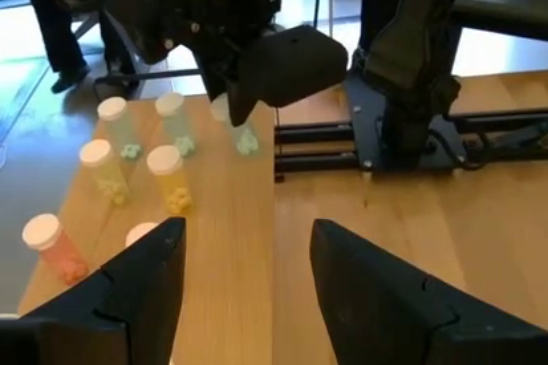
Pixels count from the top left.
My fingers vs the pink-red bottle seen at (44, 236): how far apart, left to right in centimetres? Tell me briefly. It comes to 12.9 cm left.
Along the approach direction, how far must the gripper still advance to reach the pink-red bottle seen at (44, 236) in centimetres? Tell me briefly. The pink-red bottle seen at (44, 236): 17.1 cm.
